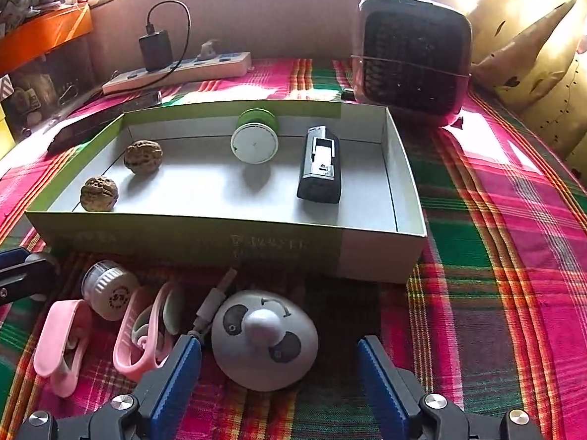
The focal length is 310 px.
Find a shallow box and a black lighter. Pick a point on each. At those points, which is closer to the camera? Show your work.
Shallow box: pixel (407, 239), depth ~ 12.2 cm
Black lighter: pixel (320, 170), depth ~ 17.7 cm
Comparison: 12.2 < 17.7
Answer: shallow box
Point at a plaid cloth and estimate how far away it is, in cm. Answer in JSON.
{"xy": [526, 279], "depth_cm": 14.2}
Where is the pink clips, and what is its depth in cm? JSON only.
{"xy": [144, 333], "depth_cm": 12.4}
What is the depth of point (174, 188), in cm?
20.8
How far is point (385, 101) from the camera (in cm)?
25.4
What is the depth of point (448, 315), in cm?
13.4
